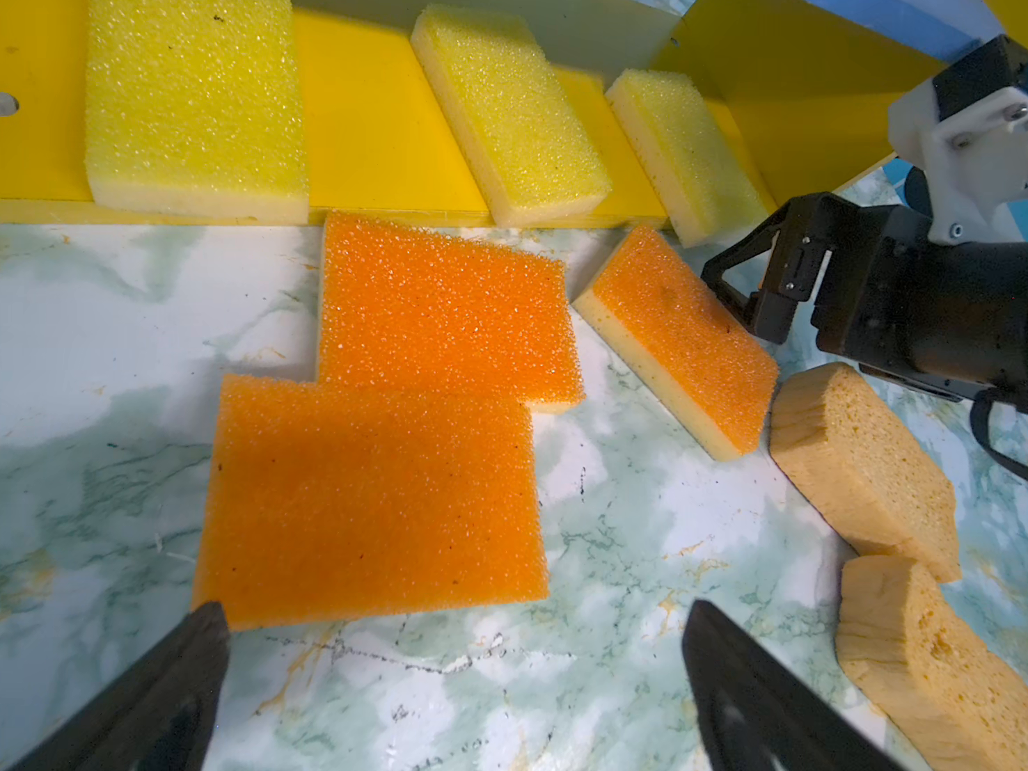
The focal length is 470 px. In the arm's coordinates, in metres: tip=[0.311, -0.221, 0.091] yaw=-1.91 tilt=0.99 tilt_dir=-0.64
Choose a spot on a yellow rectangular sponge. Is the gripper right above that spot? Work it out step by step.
Yellow rectangular sponge: at (946, 689)
Going straight down, the gripper lands at: (362, 618)
Offset right in the picture ≈ 0.283 m
Offset up in the picture ≈ -0.032 m
Picture right, in the arm's axes = (cos(yaw), sin(yaw)) = (cos(-1.91), sin(-1.91)) = (-0.333, -0.943)
Picture up, in the arm's axes = (-sin(yaw), cos(yaw)) = (0.943, -0.333)
Move = offset right × picture right + offset up × picture up = 0.283 × (-0.333, -0.943) + (-0.032) × (0.943, -0.333) = (-0.124, -0.256) m
Target = tip + move = (0.311, -0.221) + (-0.124, -0.256) = (0.187, -0.477) m
Distance to move = √((-0.124)² + (-0.256)²) = 0.284 m
Lined up (within 0.02 m)? 0.284 ≥ 0.02, so no
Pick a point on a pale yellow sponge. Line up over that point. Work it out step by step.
Pale yellow sponge: at (195, 106)
Going straight down, the gripper lands at: (362, 618)
Offset right in the picture ≈ -0.080 m
Offset up in the picture ≈ 0.152 m
Picture right, in the arm's axes = (cos(yaw), sin(yaw)) = (cos(-1.91), sin(-1.91)) = (-0.333, -0.943)
Picture up, in the arm's axes = (-sin(yaw), cos(yaw)) = (0.943, -0.333)
Move = offset right × picture right + offset up × picture up = -0.080 × (-0.333, -0.943) + 0.152 × (0.943, -0.333) = (0.170, 0.025) m
Target = tip + move = (0.311, -0.221) + (0.170, 0.025) = (0.481, -0.196) m
Distance to move = √(0.170² + 0.025²) = 0.172 m
Lined up to begin with (within 0.02 m)? 0.172 ≥ 0.02, so no
